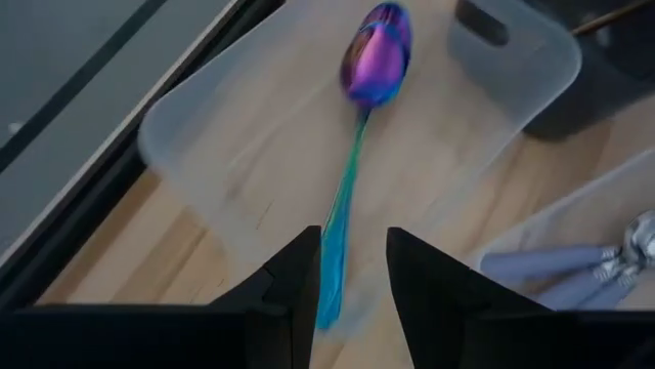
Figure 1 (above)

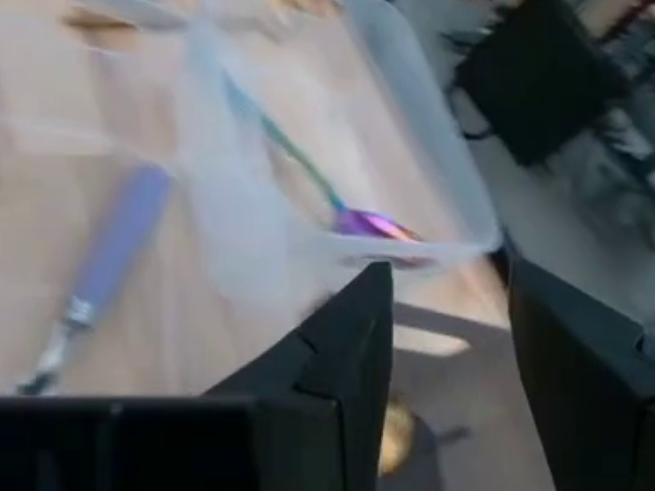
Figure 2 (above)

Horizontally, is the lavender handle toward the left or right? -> left
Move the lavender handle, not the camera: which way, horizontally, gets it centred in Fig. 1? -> left
